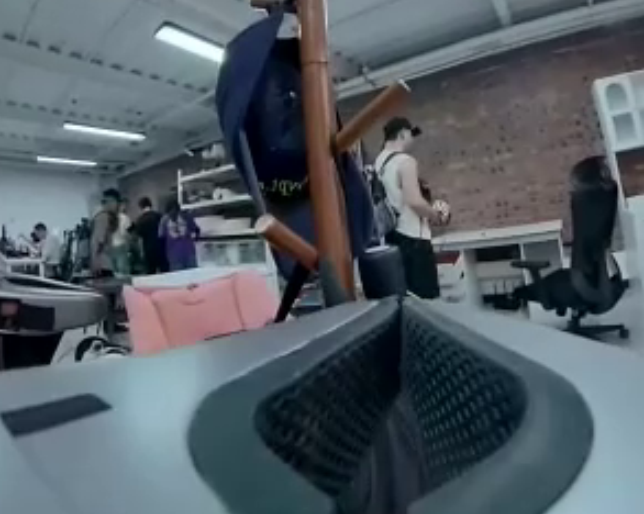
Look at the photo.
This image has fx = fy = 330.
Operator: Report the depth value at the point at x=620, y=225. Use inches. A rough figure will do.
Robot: 83
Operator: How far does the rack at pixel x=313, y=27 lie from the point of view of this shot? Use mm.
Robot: 293
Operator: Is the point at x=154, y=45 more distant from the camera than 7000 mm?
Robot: No
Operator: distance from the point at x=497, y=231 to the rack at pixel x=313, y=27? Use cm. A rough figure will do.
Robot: 293
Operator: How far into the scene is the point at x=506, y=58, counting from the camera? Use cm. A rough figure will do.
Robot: 250
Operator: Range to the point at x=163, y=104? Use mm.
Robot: 4349
